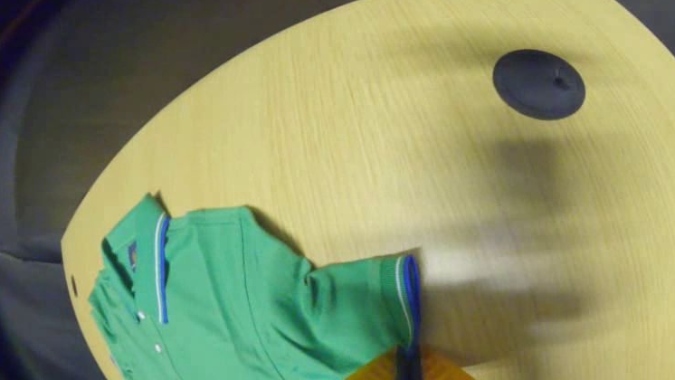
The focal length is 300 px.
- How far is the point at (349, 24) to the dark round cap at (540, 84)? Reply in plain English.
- The actual distance between the point at (349, 24) and the dark round cap at (540, 84) is close to 14.5cm.
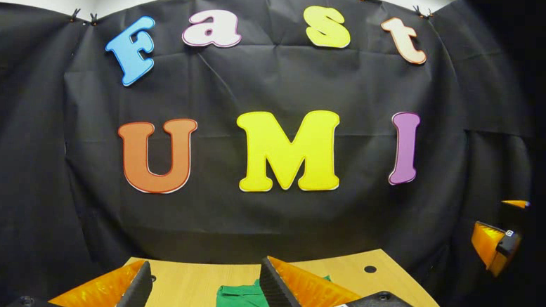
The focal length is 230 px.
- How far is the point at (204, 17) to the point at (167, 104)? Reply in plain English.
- The actual distance between the point at (204, 17) and the point at (167, 104) is close to 36.6cm.
